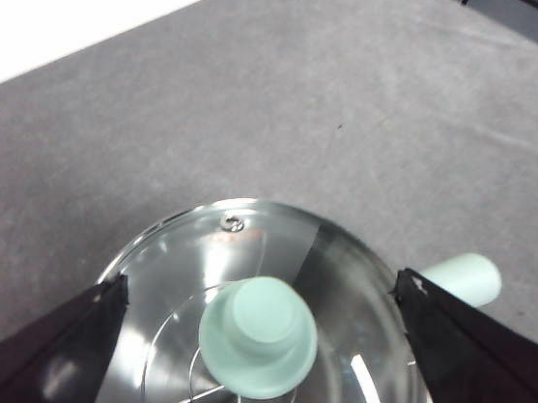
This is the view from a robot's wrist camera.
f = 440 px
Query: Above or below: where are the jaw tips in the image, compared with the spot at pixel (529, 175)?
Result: below
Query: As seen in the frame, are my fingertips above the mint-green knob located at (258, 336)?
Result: yes
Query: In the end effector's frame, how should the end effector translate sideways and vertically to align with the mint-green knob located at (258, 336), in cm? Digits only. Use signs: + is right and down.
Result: (-0.3, 4.2)
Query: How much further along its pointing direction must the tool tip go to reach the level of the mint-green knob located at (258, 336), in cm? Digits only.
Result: 2.8
